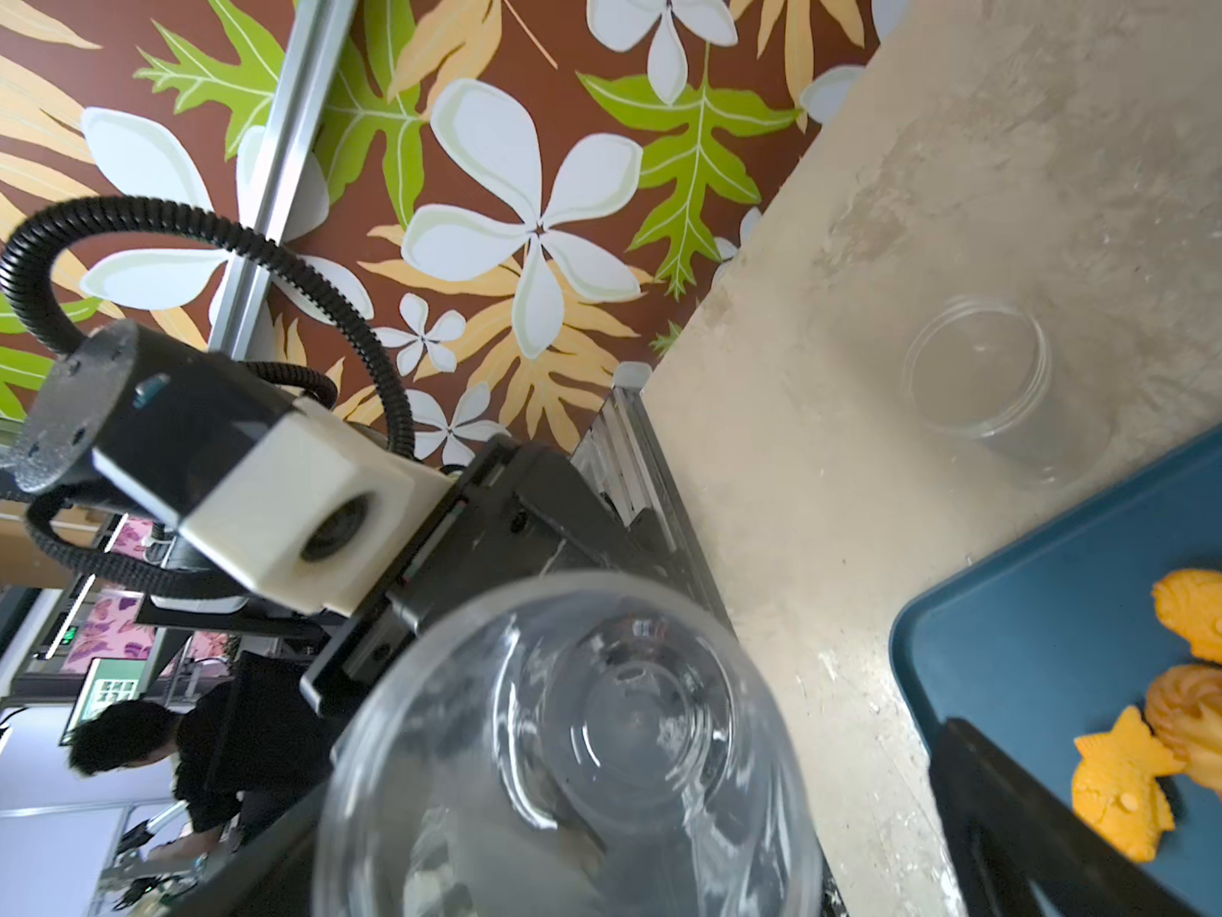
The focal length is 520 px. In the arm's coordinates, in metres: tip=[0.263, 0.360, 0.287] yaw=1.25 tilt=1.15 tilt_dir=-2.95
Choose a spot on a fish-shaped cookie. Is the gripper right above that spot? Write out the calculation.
Fish-shaped cookie: pixel (1118, 800)
Spot straight below the gripper: (1075, 741)
Offset right in the image ≈ 0.011 m
Offset up in the image ≈ -0.023 m
Image right, in the arm's axes = (cos(yaw), sin(yaw)) = (cos(1.25), sin(1.25)) = (0.315, 0.949)
Image up, in the arm's axes = (-sin(yaw), cos(yaw)) = (-0.949, 0.315)
Move = offset right × image right + offset up × image up = 0.011 × (0.315, 0.949) + (-0.023) × (-0.949, 0.315) = (0.025, 0.003) m
New position = tip + move = (0.263, 0.360) + (0.025, 0.003) = (0.288, 0.363) m
Distance to move = √(0.025² + 0.003²) = 0.025 m
Lined up (within 0.02 m)? 0.025 ≥ 0.02, so no
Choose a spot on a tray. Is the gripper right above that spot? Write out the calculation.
Tray: pixel (1032, 644)
Spot straight below the gripper: (1075, 741)
Offset right in the image ≈ -0.009 m
Offset up in the image ≈ 0.044 m
Image right, in the arm's axes = (cos(yaw), sin(yaw)) = (cos(1.25), sin(1.25)) = (0.315, 0.949)
Image up, in the arm's axes = (-sin(yaw), cos(yaw)) = (-0.949, 0.315)
Move = offset right × image right + offset up × image up = -0.009 × (0.315, 0.949) + 0.044 × (-0.949, 0.315) = (-0.045, 0.005) m
New position = tip + move = (0.263, 0.360) + (-0.045, 0.005) = (0.218, 0.365) m
Distance to move = √((-0.045)² + 0.005²) = 0.045 m
Lined up (within 0.02 m)? 0.045 ≥ 0.02, so no
